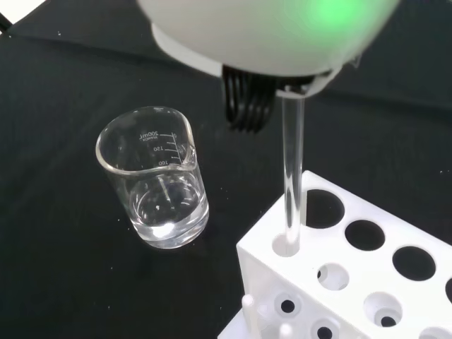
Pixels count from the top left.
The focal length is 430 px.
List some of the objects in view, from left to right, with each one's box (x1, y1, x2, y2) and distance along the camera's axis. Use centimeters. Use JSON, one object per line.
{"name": "glass beaker", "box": [95, 107, 209, 249], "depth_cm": 35.1}
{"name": "white test tube rack", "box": [218, 172, 452, 339], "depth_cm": 22.8}

